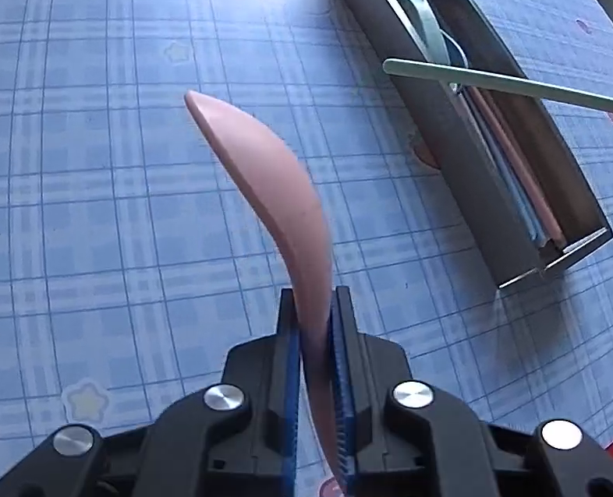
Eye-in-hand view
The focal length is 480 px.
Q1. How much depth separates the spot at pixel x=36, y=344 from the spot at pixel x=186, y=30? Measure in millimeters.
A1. about 85 mm

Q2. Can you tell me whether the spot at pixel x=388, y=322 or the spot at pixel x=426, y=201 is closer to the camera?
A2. the spot at pixel x=388, y=322

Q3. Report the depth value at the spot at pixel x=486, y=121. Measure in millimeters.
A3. about 318 mm

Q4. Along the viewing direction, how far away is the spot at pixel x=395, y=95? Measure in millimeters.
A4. about 304 mm

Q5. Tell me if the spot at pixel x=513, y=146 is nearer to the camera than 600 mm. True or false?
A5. true

